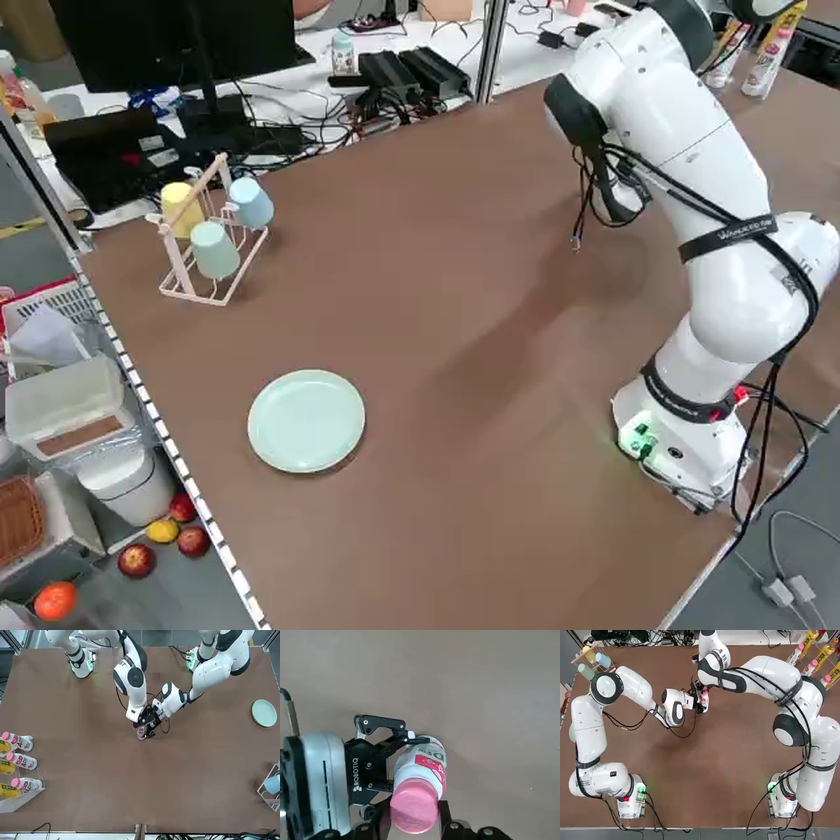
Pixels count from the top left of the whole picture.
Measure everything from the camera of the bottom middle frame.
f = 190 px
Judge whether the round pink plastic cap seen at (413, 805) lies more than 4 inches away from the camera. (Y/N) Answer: Y
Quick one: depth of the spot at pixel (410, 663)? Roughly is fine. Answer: 13 inches
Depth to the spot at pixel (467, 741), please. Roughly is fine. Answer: 13 inches
